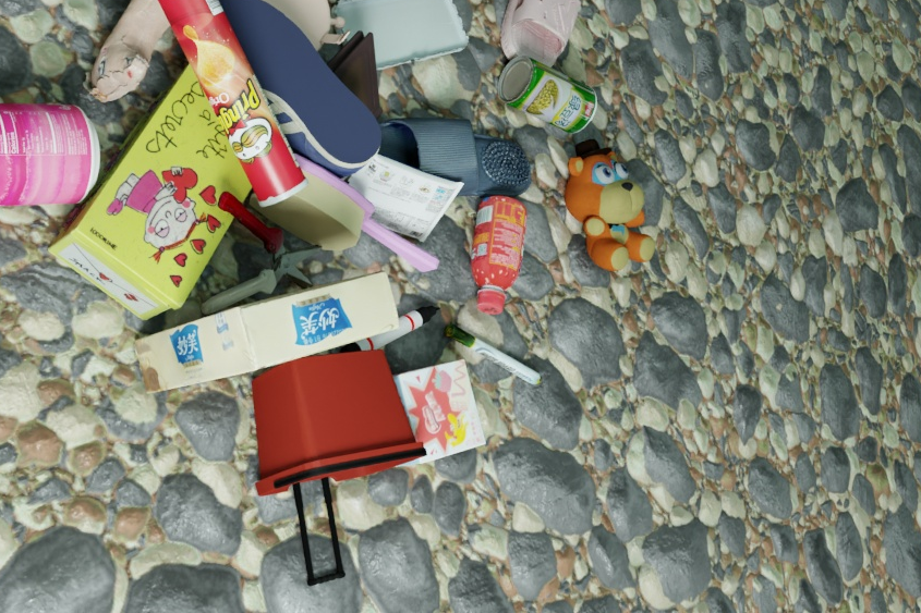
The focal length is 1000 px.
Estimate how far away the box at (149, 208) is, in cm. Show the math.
Edges: (196, 79), (60, 263)
Actual size across the view ≈ 21.8 cm
Size in pixels = √((196 - 60)² + (263 - 79)²) = 229 px
Depth = focal length · actual size / size in pixels = 1000 · 21.8 / 229 = 95.2 cm
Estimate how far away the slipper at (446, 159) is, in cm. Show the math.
Edges: (381, 123), (528, 187)
Actual size across the view ≈ 19.0 cm
Size in pixels = √((528 - 381)² + (187 - 123)²) = 160 px
Depth = focal length · actual size / size in pixels = 1000 · 19.0 / 160 = 118.8 cm
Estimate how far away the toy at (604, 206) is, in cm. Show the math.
Edges: (588, 139), (643, 263)
Actual size across the view ≈ 17.8 cm
Size in pixels = √((643 - 588)² + (263 - 139)²) = 136 px
Depth = focal length · actual size / size in pixels = 1000 · 17.8 / 136 = 130.9 cm
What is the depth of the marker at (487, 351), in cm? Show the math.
Edges: (446, 327), (541, 382)
Actual size across the view ≈ 12.9 cm
Size in pixels = √((541 - 446)² + (382 - 327)²) = 110 px
Depth = focal length · actual size / size in pixels = 1000 · 12.9 / 110 = 117.3 cm
